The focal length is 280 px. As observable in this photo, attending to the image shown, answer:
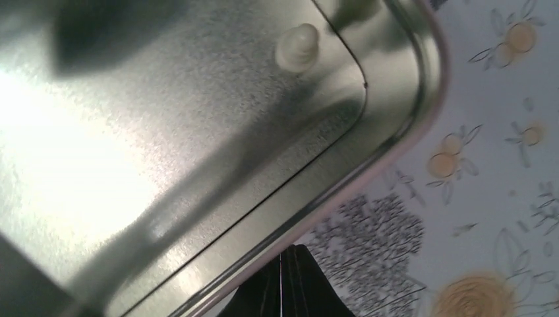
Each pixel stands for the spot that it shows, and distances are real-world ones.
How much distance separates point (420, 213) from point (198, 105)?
109 millimetres

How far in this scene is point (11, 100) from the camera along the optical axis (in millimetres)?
110

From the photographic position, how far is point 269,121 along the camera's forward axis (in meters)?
0.12

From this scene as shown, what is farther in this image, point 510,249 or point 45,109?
point 510,249

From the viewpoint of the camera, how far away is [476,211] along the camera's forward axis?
0.13 metres

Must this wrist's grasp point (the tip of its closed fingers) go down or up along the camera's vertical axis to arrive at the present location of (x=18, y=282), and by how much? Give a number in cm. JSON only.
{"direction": "down", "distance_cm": 2.0}

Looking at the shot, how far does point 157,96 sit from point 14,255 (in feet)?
0.31

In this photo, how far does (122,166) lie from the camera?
119mm

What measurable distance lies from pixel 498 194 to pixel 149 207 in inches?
6.21

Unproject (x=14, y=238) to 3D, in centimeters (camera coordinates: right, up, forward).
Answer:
(-11.5, -3.3, 12.2)

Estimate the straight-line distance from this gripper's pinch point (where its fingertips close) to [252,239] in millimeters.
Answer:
34

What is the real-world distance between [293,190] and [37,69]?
0.11m

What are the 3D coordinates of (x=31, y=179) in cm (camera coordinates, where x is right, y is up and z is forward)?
(-10.4, -0.8, 11.7)

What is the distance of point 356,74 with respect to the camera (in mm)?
115

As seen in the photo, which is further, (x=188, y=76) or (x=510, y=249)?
(x=510, y=249)

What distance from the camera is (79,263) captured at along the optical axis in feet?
0.41

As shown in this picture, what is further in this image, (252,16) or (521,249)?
(521,249)

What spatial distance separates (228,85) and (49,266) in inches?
4.48

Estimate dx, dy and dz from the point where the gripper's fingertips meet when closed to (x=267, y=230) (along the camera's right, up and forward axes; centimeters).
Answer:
(-0.8, 0.3, 3.0)

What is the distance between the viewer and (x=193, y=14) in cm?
10.8

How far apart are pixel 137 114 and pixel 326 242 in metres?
0.10

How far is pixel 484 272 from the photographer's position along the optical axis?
13.6 cm

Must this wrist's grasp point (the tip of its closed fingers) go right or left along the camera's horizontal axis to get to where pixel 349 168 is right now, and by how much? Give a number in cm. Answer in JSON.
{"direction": "right", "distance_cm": 2.7}

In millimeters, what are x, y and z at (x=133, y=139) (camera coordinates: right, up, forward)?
(-61, 9, 117)

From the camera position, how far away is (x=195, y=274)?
0.419 feet
